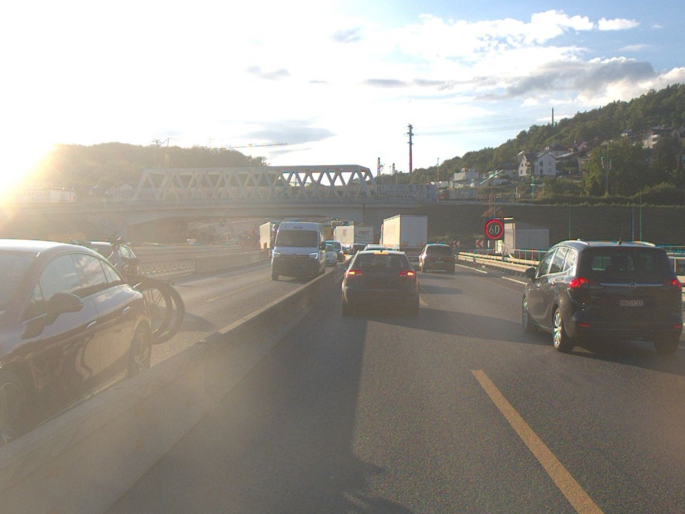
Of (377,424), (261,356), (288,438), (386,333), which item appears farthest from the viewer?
(386,333)

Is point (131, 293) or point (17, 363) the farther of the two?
point (131, 293)

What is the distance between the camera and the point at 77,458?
446 cm

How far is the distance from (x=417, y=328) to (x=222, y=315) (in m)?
4.74

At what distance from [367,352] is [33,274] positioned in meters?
4.86

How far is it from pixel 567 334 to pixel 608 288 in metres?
1.14

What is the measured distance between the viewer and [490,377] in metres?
9.97

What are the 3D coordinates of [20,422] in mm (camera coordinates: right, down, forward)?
(-2102, 1034, 5632)

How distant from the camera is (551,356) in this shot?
11956mm

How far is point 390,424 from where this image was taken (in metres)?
7.24

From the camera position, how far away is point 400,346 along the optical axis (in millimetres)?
13067

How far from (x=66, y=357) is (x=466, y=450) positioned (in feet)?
10.3

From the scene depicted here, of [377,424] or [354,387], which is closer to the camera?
[377,424]

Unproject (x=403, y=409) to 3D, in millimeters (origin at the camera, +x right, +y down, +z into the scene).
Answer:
(583, 1387, 7980)

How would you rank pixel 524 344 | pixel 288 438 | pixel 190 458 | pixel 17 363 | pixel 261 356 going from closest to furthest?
pixel 17 363
pixel 190 458
pixel 288 438
pixel 261 356
pixel 524 344

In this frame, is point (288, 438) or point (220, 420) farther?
point (220, 420)

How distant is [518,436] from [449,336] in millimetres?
7686

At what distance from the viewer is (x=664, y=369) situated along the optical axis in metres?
10.7

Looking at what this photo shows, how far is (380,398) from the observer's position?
8645mm

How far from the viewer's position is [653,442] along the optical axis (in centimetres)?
664

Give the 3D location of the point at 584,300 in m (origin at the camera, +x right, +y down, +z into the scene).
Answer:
(3.30, 0.57, 11.22)

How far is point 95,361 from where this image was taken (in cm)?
708

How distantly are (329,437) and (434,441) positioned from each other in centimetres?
85
